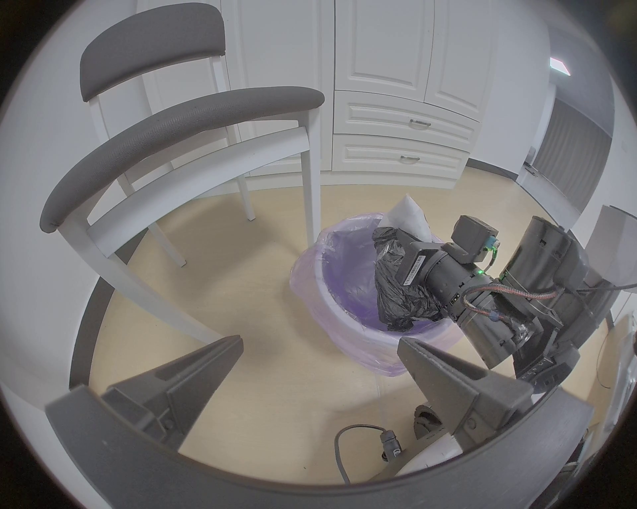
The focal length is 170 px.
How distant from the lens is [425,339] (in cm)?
16.5

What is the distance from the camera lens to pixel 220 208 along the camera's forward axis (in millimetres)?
749

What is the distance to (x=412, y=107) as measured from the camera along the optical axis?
0.535 m

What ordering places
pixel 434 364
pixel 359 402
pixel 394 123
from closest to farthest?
pixel 434 364 < pixel 359 402 < pixel 394 123

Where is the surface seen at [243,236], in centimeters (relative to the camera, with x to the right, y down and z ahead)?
(-28.6, -7.3, 62.4)

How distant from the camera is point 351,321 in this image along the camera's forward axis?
19.0cm

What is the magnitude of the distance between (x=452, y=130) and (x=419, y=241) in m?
0.907

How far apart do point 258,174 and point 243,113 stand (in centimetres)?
71.4

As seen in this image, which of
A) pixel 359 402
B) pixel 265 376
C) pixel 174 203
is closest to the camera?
pixel 174 203

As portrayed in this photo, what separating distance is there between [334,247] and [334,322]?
12.2cm

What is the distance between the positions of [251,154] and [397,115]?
0.740m

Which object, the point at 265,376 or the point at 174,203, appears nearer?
the point at 174,203

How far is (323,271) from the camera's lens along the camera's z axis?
242 mm

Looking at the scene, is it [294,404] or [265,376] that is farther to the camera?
[265,376]

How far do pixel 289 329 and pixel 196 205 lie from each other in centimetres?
82.4

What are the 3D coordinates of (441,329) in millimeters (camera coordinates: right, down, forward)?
(148, 90, 169)

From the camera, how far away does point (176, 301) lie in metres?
0.445

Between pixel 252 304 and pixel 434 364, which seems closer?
pixel 434 364

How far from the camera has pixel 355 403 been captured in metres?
0.295

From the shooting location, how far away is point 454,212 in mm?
727

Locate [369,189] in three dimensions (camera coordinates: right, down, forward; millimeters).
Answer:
(265, -338, 833)

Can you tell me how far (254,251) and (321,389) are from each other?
1.509 feet

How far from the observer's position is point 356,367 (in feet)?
1.135
